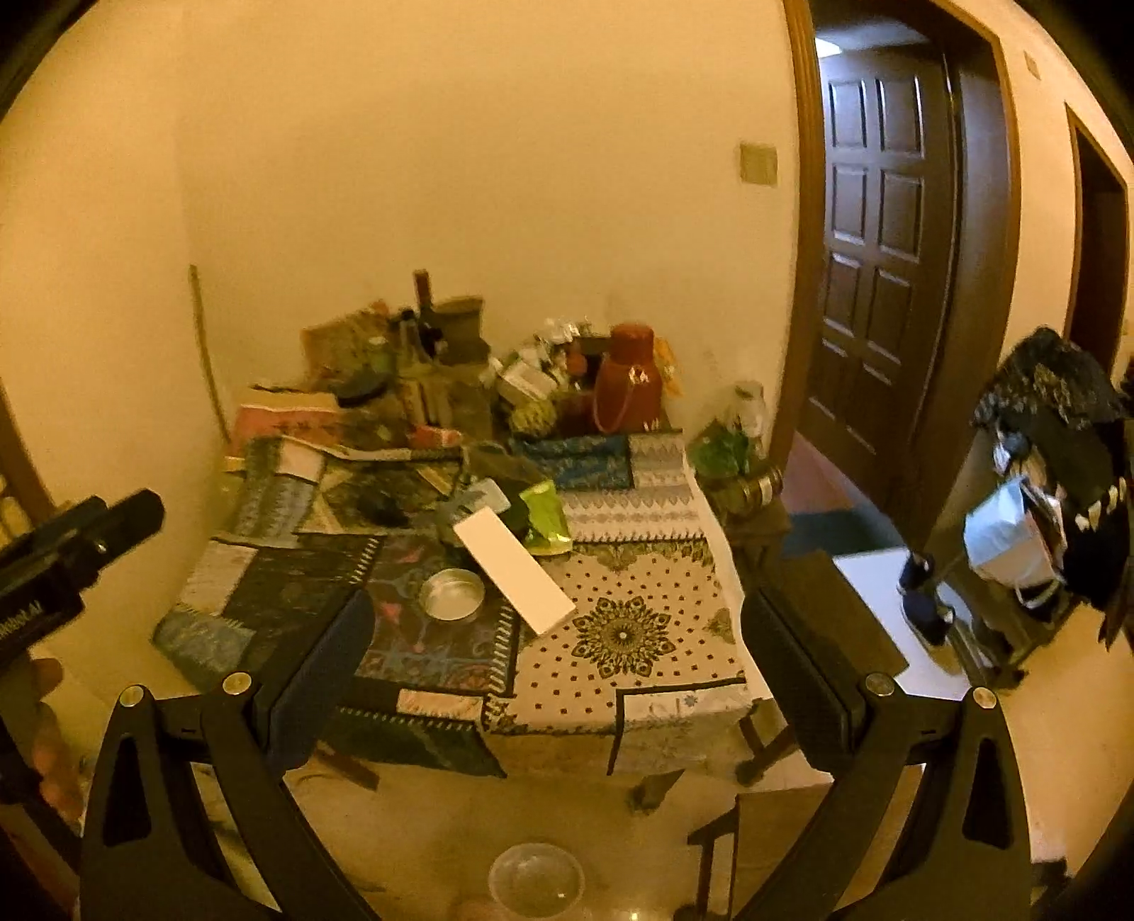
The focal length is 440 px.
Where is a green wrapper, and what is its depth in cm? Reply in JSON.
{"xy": [544, 521], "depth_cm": 49.9}
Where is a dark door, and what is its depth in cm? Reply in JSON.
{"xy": [894, 284], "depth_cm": 113.5}
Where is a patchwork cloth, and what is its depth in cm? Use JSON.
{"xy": [638, 681], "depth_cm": 36.1}
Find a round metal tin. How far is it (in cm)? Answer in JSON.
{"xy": [452, 594], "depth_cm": 46.0}
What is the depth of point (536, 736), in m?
0.35
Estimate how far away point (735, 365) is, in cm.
91.1
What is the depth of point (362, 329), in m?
0.86
